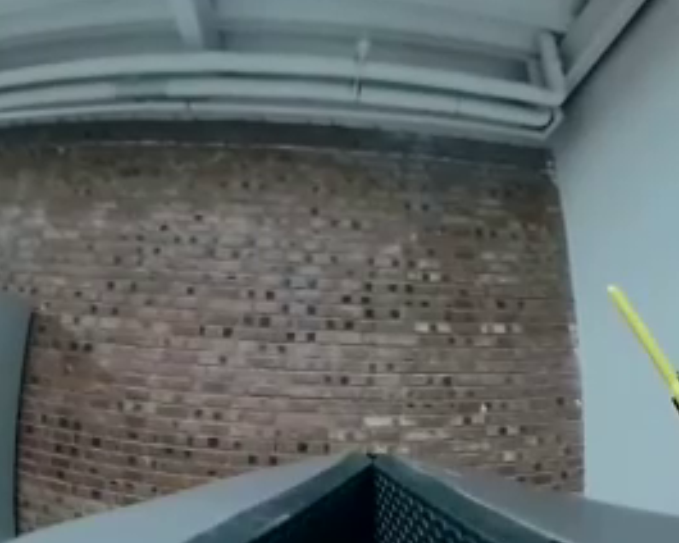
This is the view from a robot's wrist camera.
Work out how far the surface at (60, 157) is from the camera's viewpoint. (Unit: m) 1.774 m
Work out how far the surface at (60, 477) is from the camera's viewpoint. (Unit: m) 1.381 m
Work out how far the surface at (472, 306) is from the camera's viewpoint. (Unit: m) 1.703 m
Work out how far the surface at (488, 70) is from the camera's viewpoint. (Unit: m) 1.808 m
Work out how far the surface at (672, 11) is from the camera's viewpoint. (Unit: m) 1.005 m
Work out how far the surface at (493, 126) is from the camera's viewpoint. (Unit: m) 1.795 m
